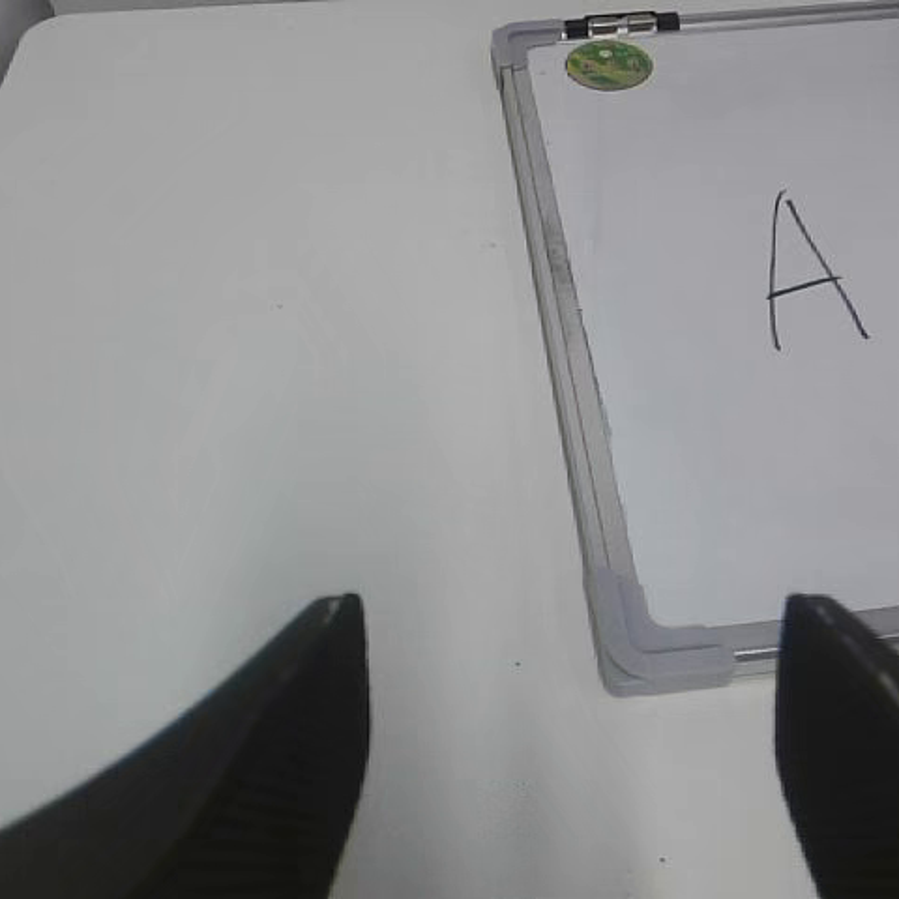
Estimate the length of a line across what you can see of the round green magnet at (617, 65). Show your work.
True size: about 4.8 cm
Edges: (566, 65), (652, 65)
Apparent size = 652 - 566 = 86 px
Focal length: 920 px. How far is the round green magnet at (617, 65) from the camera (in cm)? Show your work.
Distance from the camera = focal length * true size / apparent size = 920 * 4.8 / 86 = 51.3 cm
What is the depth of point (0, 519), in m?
0.347
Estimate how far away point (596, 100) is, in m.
0.499
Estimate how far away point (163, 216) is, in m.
0.445
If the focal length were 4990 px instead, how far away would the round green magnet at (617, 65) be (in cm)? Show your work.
Distance from the camera = focal length * true size / apparent size = 4990 * 4.8 / 86 = 278.5 cm
